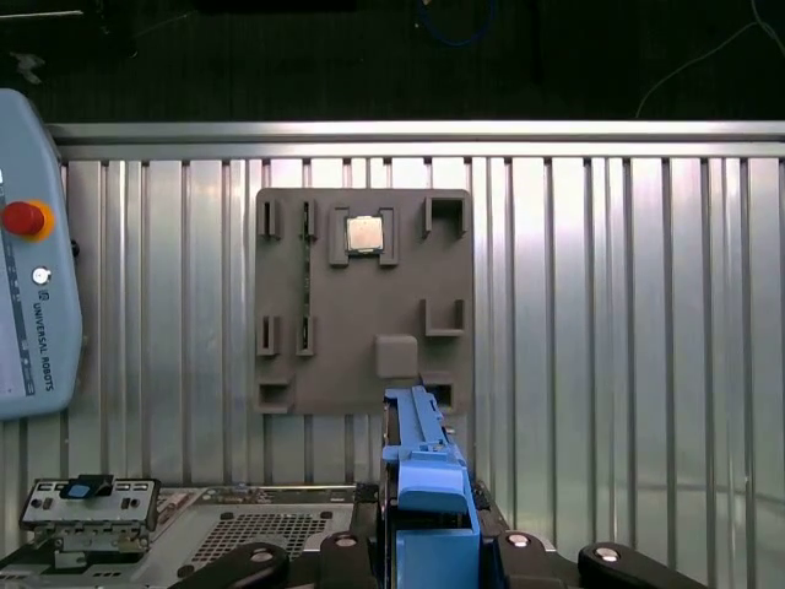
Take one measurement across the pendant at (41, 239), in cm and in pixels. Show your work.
Actual span ~ 26.6 cm
Edges: (41, 120), (41, 414)
Apparent span = 414 - 120 = 294 px
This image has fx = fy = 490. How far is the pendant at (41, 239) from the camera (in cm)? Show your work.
Distance from the camera = focal length * actual span / apparent span = 490 * 26.6 / 294 = 44.3 cm
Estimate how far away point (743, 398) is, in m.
0.48
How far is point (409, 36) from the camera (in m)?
1.30
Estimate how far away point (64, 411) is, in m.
0.47
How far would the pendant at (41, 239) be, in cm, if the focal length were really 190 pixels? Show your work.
Distance from the camera = focal length * actual span / apparent span = 190 * 26.6 / 294 = 17.2 cm
